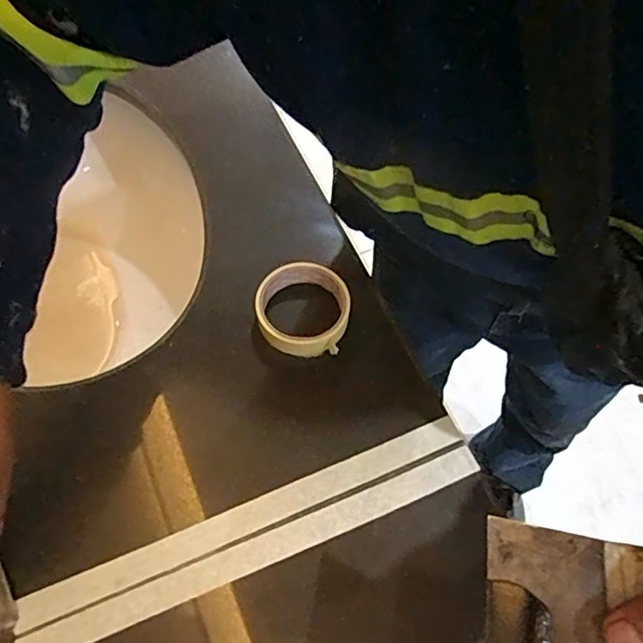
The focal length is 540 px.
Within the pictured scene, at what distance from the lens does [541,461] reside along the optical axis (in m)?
1.061

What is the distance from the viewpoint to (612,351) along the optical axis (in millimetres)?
349

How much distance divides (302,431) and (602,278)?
0.266 m

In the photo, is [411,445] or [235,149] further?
[235,149]

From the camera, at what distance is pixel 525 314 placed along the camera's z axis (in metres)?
0.634

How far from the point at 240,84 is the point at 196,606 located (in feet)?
1.842

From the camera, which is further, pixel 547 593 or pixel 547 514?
pixel 547 514

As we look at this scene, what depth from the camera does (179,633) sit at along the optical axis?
0.390 m

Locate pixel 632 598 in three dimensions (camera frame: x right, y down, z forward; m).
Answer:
(0.148, 0.133, 0.251)

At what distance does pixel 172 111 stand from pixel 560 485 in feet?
4.046

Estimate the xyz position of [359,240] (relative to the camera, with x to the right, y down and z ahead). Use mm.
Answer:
(44, -94, 653)

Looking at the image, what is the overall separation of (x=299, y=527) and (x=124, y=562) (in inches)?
5.60

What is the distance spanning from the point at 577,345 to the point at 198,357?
12.64 inches

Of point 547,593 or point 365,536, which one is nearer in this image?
point 547,593

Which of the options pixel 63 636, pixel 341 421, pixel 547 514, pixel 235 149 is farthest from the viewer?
pixel 547 514

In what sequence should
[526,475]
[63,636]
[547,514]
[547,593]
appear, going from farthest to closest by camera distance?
[547,514] → [526,475] → [63,636] → [547,593]

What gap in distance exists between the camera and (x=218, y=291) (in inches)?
21.61

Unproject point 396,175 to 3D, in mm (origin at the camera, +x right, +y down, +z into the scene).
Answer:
(49, -95, 368)

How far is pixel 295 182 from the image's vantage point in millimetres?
628

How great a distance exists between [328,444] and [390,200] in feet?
0.694

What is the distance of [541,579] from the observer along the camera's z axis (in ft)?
0.885

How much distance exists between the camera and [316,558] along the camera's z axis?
0.421 metres

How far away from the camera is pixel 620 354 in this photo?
0.344 m
